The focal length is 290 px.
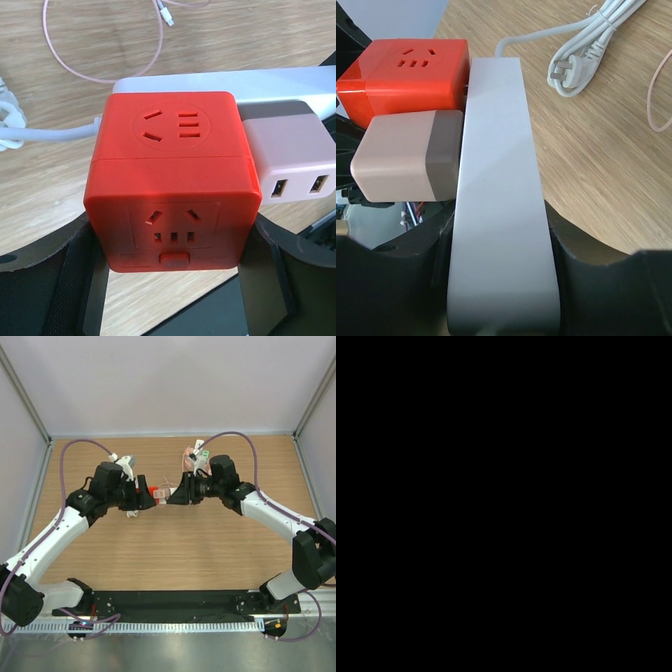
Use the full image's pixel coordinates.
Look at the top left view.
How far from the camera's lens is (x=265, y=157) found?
0.114 meters

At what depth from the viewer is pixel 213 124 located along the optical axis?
0.357 feet

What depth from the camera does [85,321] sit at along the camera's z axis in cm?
9.7

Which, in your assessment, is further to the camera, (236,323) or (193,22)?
(236,323)

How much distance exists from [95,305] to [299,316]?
0.249 ft

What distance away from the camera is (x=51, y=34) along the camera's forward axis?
28.9 cm

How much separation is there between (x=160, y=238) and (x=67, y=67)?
250mm

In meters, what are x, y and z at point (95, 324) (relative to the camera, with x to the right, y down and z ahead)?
(-0.028, 0.061, 0.111)

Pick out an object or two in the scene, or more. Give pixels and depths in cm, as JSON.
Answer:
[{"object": "red plug cube", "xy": [169, 176], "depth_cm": 9.4}]

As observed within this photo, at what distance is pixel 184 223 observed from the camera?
10.0 cm

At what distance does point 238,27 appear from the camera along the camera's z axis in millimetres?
389

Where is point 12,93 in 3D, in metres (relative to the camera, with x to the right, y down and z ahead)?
(-0.139, -0.066, 0.258)

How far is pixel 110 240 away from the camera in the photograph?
107 mm

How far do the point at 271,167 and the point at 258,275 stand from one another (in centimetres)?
4.1

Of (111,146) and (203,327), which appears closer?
(111,146)

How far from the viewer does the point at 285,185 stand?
0.380 feet

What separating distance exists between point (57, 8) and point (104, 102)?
10.2 centimetres

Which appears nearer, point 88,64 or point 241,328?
point 88,64
